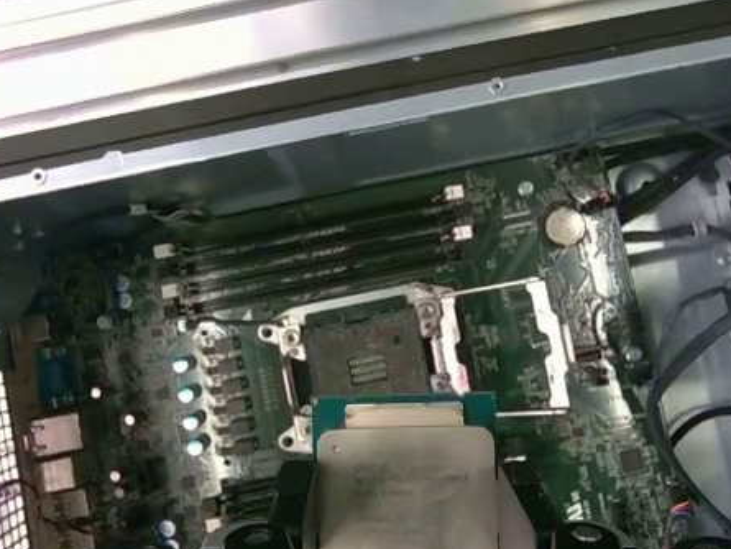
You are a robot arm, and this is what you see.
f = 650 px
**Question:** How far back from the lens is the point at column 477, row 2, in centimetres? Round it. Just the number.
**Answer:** 37

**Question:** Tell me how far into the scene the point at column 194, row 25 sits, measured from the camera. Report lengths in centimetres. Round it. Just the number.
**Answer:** 37

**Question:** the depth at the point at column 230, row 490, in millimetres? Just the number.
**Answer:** 332

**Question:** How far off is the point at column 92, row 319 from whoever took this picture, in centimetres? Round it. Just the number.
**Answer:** 34

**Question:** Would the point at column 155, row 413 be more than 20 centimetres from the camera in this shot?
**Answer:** yes

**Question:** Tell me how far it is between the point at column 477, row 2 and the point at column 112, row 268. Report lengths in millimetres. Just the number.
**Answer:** 250

